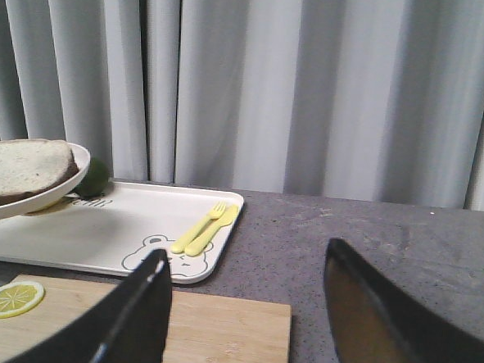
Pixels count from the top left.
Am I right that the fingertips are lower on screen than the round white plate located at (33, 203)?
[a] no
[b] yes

b

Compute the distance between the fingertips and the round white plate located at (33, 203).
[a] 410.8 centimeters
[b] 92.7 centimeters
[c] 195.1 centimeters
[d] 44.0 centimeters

d

